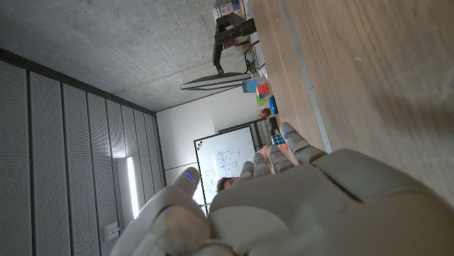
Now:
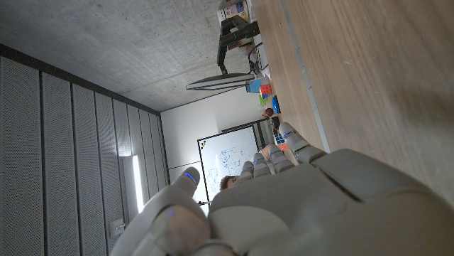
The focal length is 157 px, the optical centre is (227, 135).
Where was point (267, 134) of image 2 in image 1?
[264, 135]
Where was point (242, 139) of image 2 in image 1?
[239, 139]
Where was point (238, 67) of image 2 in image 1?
[235, 66]
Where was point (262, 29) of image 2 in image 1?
[258, 26]
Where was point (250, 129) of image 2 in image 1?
[248, 129]
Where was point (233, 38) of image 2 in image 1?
[228, 35]
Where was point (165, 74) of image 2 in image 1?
[160, 73]
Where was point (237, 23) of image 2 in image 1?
[233, 20]
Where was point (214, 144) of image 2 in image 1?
[211, 145]
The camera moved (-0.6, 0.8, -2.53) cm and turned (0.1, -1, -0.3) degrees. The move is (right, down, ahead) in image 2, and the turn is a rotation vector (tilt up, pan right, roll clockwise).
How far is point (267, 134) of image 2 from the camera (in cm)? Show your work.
Match in image 1: (264, 135)
Lens distortion: small
Without the rotation = (264, 135) rotated by (-0.1, 1, 0.3) degrees = (267, 135)
Disparity in y = 135 - 134 = 1 px, too small to triangulate
Depth by eye ≈ 209.9 cm
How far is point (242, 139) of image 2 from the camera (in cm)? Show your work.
Match in image 1: (239, 139)
Lens distortion: small
Without the rotation = (239, 139) rotated by (-0.1, 1, 0.3) degrees = (242, 139)
Disparity in x = 242 - 242 = 0 px, too small to triangulate
Depth by eye ≈ 203.5 cm
